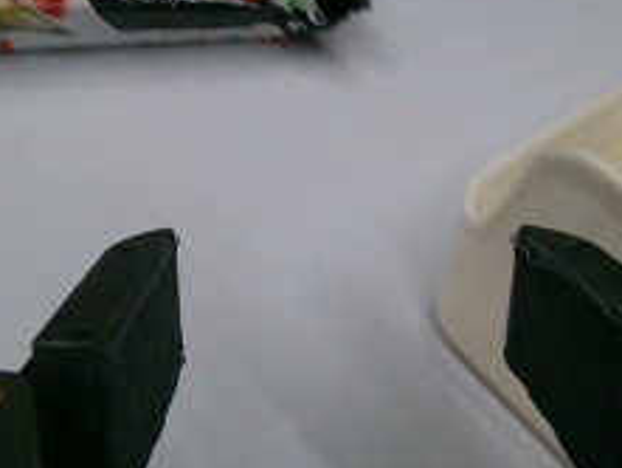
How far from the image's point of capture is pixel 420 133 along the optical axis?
26.8cm

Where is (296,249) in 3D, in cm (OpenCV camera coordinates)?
(-0.5, 0.5, 21.7)

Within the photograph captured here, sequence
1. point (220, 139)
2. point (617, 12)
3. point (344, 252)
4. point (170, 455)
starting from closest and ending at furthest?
1. point (170, 455)
2. point (344, 252)
3. point (220, 139)
4. point (617, 12)

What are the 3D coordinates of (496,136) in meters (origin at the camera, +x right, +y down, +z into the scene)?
(0.083, -0.044, 0.277)

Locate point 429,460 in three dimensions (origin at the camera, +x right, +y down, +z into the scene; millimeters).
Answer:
(34, 66, 179)

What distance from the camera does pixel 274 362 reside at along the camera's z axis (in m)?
0.189

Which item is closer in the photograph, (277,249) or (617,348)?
(617,348)

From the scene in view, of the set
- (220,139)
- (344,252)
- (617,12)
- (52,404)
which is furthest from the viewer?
(617,12)

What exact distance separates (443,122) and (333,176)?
0.066 metres

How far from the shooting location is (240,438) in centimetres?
17.3

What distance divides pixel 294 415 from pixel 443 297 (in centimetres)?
6.0

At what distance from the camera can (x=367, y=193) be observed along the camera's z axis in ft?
0.789

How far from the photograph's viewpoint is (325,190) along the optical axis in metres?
0.237

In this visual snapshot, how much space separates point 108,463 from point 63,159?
177 millimetres

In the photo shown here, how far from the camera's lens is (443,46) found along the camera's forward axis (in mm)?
312

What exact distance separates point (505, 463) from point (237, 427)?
8.0 cm

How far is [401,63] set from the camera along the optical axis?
0.973 ft

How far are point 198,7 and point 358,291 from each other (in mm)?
140

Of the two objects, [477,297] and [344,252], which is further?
[344,252]

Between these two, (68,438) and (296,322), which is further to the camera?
(296,322)

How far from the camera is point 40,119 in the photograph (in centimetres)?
23.2

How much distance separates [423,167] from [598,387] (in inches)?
7.26

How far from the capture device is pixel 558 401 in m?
0.087
